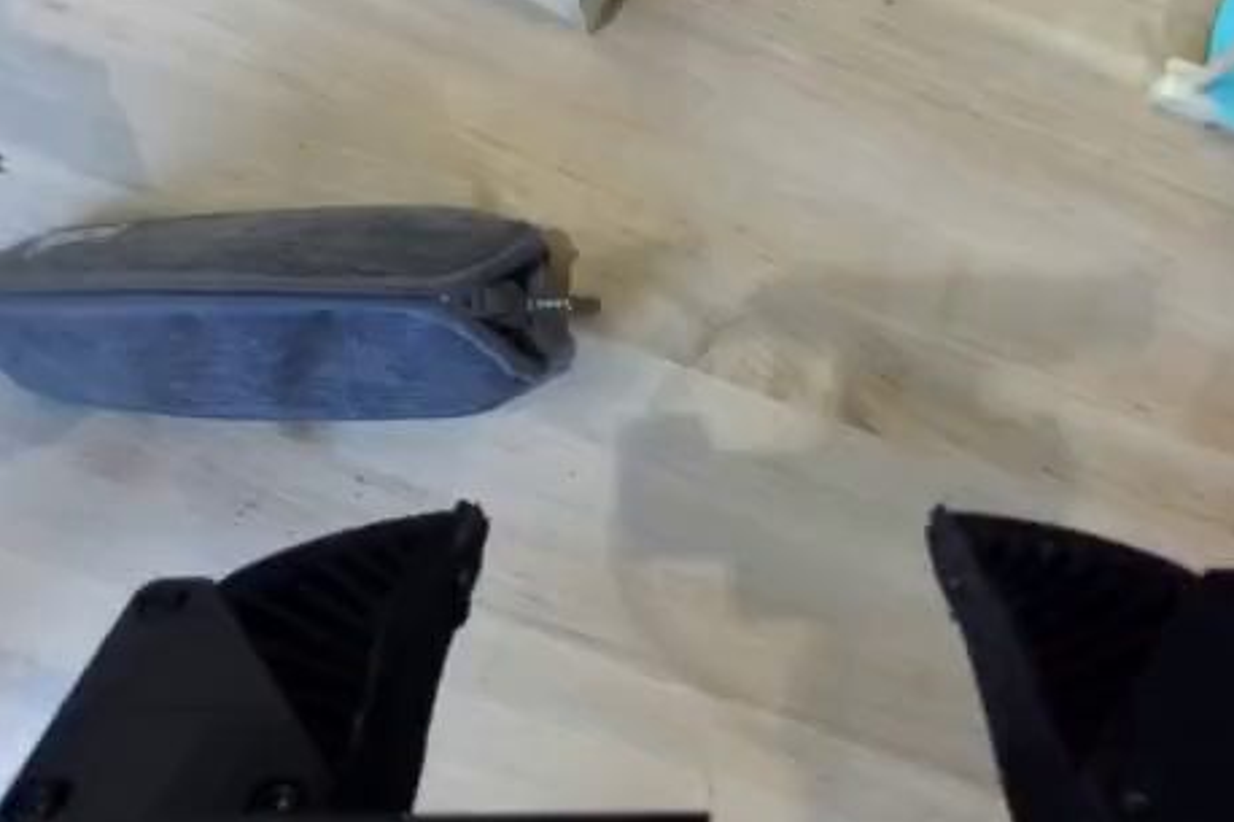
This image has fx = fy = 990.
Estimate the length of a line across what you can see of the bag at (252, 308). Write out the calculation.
Actual span ≈ 8.7 cm
Opposite edges: (251, 210), (255, 418)
Apparent span = √((255 − 251)² + (418 − 210)²) = 208 px
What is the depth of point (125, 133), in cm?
43.6
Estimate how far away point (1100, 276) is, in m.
0.439
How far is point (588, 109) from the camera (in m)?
0.433
